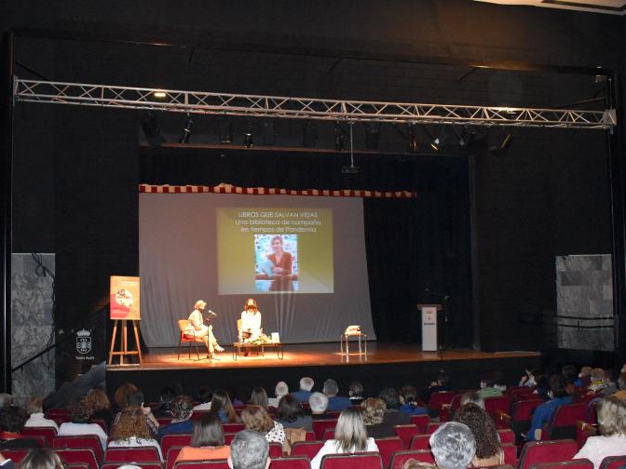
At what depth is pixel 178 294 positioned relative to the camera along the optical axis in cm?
1529

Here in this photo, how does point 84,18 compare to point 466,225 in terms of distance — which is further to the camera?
point 466,225

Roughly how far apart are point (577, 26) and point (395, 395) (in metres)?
9.81

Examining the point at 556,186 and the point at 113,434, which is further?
the point at 556,186

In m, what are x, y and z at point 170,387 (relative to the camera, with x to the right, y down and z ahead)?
(-1.33, 1.43, 7.47)

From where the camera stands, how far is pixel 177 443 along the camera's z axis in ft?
16.8

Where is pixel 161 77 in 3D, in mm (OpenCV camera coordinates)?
(-2392, -2480, 12632)

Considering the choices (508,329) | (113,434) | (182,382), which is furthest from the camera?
(508,329)

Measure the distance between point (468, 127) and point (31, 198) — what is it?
718 centimetres

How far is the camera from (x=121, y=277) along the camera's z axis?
11480 mm

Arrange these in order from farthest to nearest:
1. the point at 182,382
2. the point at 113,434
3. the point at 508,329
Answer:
the point at 508,329 → the point at 182,382 → the point at 113,434

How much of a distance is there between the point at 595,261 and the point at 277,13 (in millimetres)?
7242

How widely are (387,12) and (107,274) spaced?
242 inches

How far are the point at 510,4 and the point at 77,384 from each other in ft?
30.7

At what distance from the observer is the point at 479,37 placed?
1364 cm

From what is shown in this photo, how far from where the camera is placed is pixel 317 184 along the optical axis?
15.4 m

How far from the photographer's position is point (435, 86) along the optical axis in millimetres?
13882

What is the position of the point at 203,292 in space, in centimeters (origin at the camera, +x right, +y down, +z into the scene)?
(-211, 112, 1539)

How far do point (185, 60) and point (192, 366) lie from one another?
4856mm

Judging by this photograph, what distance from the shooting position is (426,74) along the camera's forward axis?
13842 mm

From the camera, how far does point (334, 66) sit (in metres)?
13.2

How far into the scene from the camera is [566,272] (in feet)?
47.8
